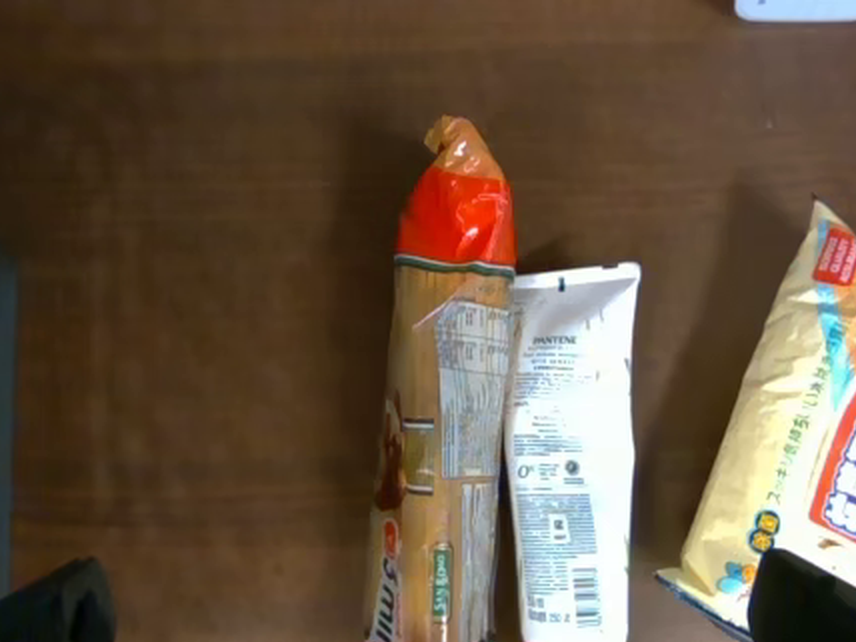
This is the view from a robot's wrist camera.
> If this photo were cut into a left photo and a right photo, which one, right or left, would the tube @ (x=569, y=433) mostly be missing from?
Left.
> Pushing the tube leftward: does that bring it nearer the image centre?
Yes.
